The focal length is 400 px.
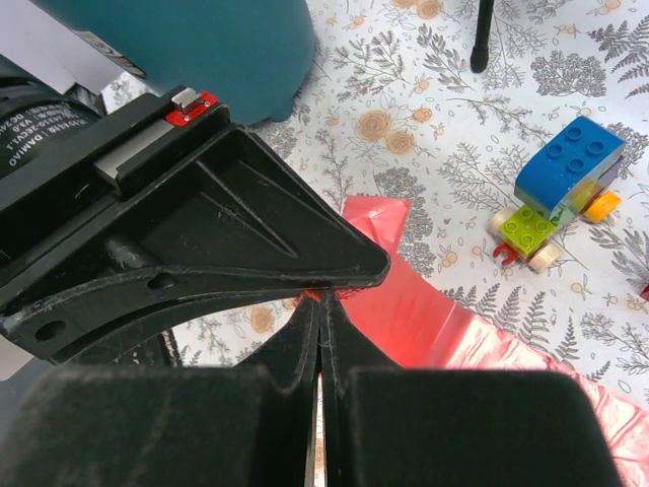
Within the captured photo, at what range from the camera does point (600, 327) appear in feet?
1.077

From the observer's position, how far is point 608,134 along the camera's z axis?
251 millimetres

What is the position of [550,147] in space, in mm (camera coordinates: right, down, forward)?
(146, -65, 256)

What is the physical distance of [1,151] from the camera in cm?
13.1

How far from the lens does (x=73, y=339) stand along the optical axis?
4.82 inches

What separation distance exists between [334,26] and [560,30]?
265 mm

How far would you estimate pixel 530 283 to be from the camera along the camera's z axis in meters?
0.356

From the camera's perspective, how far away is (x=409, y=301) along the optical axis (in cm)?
39.0

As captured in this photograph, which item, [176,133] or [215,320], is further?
[215,320]

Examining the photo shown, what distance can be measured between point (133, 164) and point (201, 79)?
0.323 metres

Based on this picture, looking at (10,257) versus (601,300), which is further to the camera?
(601,300)

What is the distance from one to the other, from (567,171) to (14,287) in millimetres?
285

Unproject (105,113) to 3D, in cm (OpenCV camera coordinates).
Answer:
(-36.4, -22.4, 65.6)

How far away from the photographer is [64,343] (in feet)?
0.397

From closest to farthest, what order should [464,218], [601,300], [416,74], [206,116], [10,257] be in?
[10,257], [206,116], [601,300], [464,218], [416,74]

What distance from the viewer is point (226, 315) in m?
0.463

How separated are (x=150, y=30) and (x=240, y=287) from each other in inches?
12.24

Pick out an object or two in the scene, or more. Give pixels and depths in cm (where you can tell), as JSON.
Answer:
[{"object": "film", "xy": [426, 315]}, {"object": "small brick toy car", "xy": [560, 189], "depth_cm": 25.3}]
